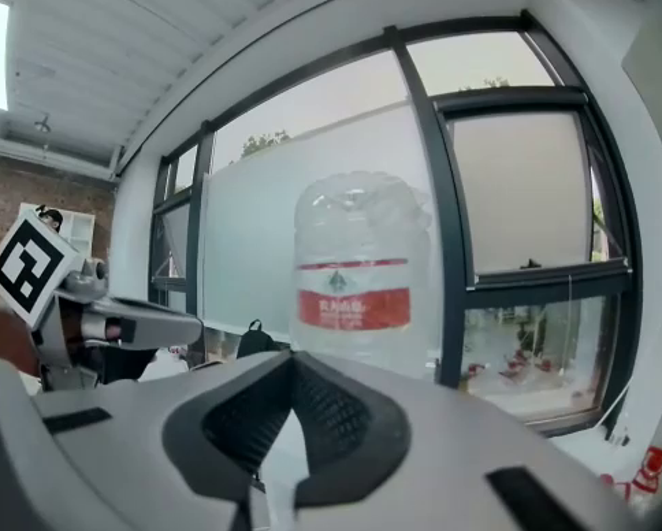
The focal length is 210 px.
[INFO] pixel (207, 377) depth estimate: 3in
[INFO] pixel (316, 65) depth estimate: 41in
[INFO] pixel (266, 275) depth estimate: 47in
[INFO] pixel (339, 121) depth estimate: 40in
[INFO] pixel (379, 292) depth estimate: 12in
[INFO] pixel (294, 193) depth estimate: 44in
